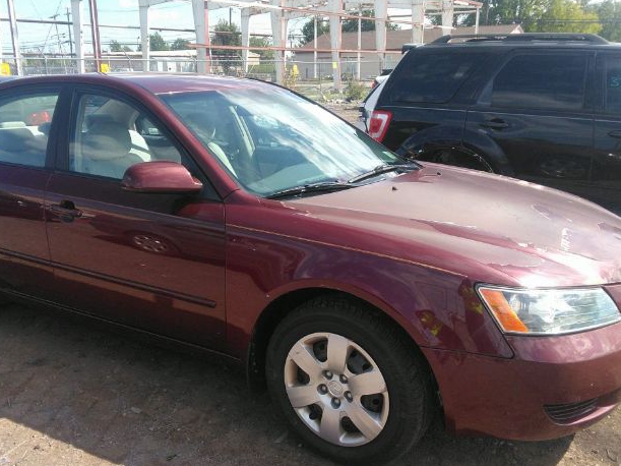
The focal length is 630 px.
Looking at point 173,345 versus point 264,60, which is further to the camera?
point 264,60

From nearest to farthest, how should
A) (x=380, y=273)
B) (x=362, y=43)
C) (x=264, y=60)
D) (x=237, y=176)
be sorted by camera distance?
(x=380, y=273) → (x=237, y=176) → (x=264, y=60) → (x=362, y=43)

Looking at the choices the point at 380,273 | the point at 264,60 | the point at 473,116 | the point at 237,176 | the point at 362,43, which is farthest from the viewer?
the point at 362,43

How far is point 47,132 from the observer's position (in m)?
3.55

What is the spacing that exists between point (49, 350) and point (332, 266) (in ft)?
7.31

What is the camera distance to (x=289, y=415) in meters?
2.83

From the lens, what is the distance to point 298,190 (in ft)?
9.94

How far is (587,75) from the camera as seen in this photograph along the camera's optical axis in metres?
5.75

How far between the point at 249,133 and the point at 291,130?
275 millimetres

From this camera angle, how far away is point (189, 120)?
3226mm

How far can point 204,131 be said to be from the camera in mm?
3213

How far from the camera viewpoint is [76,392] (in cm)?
332

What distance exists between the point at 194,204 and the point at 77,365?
143 cm

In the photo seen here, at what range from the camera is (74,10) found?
28.0 metres

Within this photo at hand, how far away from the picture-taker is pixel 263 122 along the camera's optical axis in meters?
3.53

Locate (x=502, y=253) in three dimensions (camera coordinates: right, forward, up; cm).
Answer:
(75, 252, -8)

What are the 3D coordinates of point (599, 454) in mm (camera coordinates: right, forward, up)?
(1310, 2896, -1008)

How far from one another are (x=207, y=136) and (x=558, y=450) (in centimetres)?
225

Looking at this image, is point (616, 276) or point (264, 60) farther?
point (264, 60)

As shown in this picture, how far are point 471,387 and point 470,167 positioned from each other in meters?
4.07

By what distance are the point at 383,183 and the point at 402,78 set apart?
3.42 metres

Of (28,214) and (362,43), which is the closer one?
(28,214)

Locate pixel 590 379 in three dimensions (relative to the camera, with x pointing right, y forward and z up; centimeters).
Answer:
(105, 240, -55)
